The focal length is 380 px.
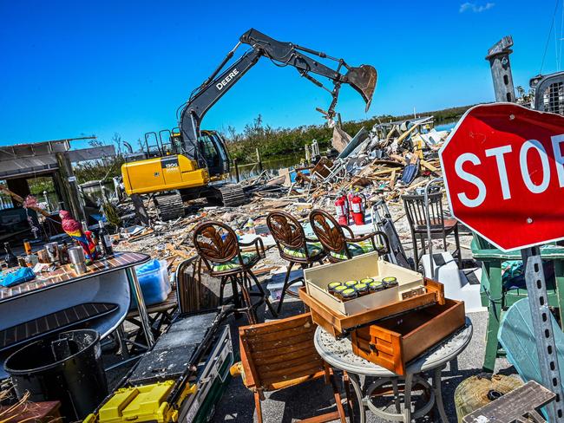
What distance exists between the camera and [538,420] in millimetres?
1375

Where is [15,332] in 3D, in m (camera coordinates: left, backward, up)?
(2.83, -4.03, -1.28)

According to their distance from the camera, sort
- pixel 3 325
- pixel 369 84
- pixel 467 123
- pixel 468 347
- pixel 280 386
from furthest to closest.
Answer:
pixel 369 84, pixel 3 325, pixel 468 347, pixel 280 386, pixel 467 123

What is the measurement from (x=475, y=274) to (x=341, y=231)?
2.19m

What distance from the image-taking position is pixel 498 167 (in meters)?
1.23

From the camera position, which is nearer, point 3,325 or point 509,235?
point 509,235

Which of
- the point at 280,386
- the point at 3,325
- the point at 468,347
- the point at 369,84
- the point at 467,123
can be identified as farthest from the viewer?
the point at 369,84

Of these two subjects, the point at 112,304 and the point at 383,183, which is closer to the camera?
the point at 112,304

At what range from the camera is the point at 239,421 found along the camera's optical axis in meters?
3.13

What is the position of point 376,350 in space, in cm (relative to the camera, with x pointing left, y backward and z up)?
(-53, -215, -79)

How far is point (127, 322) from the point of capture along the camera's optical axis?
5.80 m

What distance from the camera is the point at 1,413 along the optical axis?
6.17ft

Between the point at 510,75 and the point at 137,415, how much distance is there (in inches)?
103

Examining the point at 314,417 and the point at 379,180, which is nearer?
the point at 314,417

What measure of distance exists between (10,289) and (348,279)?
3.37 metres

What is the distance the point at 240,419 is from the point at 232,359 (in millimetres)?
615

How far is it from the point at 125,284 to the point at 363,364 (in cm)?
339

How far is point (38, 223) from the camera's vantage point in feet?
42.9

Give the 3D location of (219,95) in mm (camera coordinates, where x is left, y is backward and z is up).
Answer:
(2347, -14188, 4322)

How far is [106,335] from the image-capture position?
3.84 metres

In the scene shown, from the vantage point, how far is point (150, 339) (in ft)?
13.9

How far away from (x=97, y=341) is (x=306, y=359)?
5.78ft

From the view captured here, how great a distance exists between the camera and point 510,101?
1.22 meters
